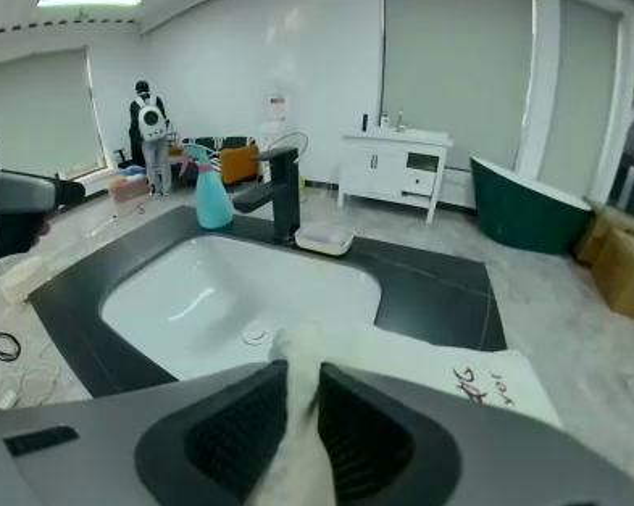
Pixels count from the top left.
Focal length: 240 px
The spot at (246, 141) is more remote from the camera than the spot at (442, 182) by 0.68 meters.
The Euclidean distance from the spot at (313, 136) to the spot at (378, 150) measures 0.98 meters.
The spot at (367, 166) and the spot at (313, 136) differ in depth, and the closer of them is the spot at (367, 166).
